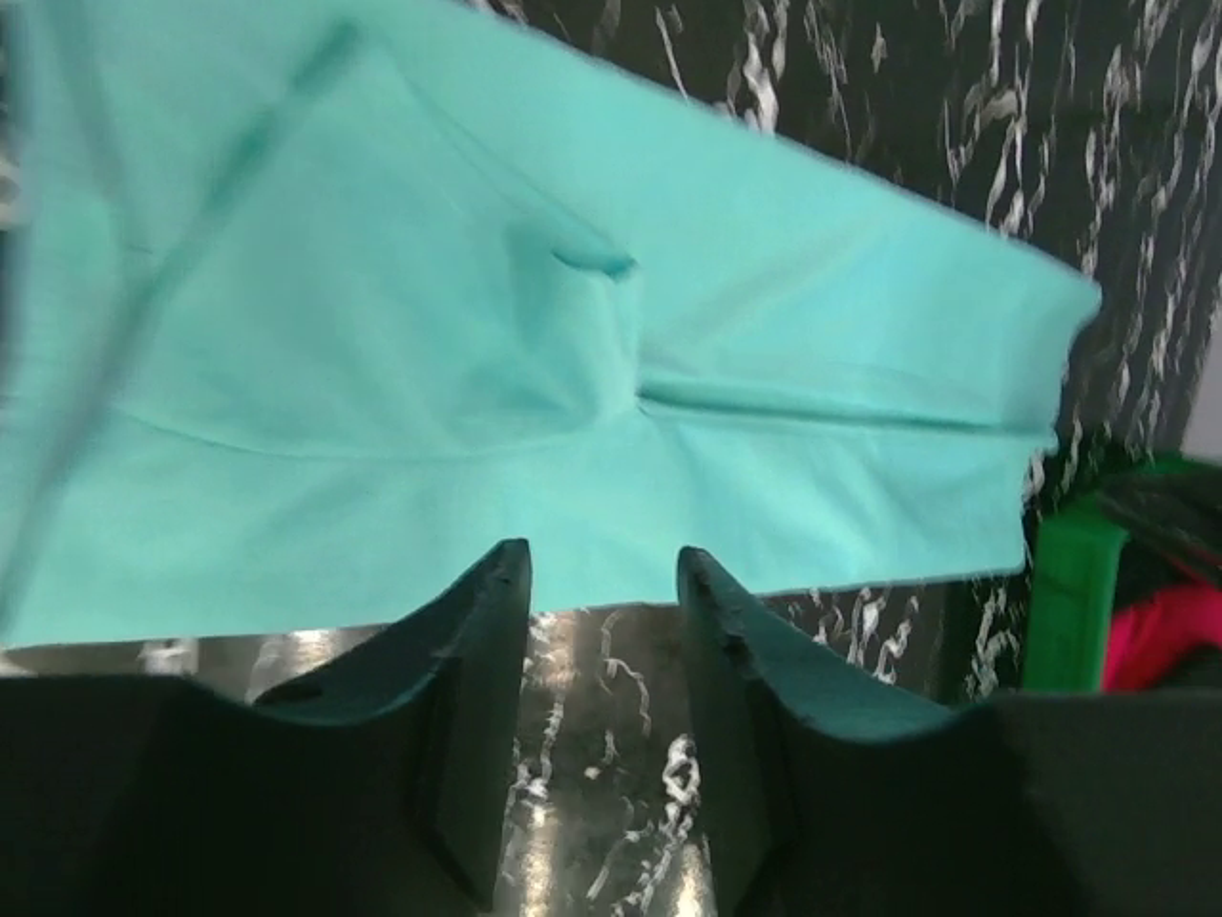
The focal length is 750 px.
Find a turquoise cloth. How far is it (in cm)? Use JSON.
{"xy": [396, 287], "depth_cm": 26.6}
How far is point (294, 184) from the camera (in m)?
0.241
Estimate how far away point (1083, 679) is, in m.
0.553
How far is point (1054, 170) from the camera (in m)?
0.476
